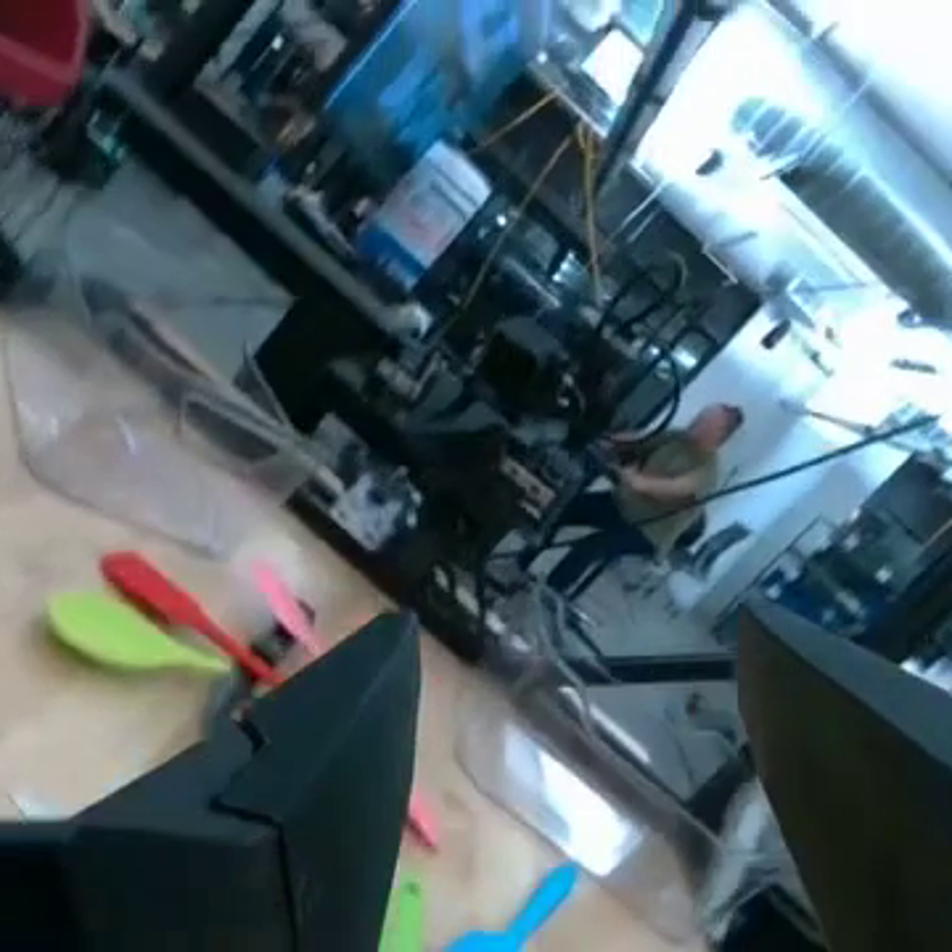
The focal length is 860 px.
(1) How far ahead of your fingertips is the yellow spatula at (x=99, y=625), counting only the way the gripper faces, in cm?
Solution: 25.7 centimeters
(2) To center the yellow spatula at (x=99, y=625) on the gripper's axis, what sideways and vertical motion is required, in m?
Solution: left by 0.196 meters and down by 0.144 meters
